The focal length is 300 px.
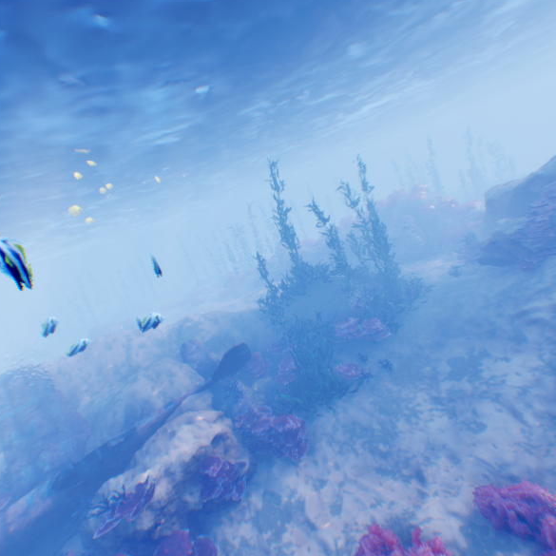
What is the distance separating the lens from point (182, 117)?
15658 mm

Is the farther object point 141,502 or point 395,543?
point 141,502

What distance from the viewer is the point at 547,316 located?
969 centimetres

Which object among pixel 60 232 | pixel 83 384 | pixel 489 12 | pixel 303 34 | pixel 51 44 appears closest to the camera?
pixel 51 44

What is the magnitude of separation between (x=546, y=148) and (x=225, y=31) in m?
76.3

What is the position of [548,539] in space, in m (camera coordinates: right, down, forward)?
(4.55, 4.38, 5.31)

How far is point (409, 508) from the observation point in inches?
306

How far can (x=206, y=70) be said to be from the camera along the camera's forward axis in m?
12.1

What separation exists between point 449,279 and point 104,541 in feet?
54.9

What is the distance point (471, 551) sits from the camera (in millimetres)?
6210

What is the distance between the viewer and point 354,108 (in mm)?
27070

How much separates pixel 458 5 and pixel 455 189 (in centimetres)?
4074

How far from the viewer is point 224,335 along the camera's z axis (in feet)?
52.0

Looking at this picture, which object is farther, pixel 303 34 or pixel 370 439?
pixel 303 34

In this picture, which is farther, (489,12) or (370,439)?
(489,12)

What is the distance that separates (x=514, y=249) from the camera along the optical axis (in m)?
12.3

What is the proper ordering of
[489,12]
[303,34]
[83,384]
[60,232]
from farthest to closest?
[60,232] → [489,12] → [83,384] → [303,34]

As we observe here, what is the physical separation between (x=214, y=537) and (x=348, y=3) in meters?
18.3

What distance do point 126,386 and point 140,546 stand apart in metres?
5.62

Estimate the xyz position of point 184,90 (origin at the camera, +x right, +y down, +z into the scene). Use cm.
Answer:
(-409, -824, 1304)

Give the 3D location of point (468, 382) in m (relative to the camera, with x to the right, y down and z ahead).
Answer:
(6.09, 3.33, 9.94)

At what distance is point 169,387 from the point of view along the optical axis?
12.1 meters

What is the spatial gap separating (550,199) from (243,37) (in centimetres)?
1301
